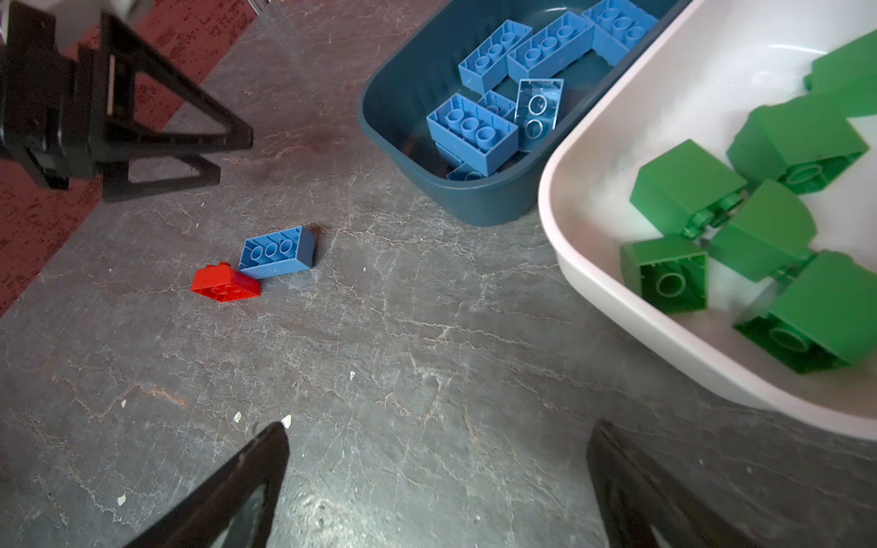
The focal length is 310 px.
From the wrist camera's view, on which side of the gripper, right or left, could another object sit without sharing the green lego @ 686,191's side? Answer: left
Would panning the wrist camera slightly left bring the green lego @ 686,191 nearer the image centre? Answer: no
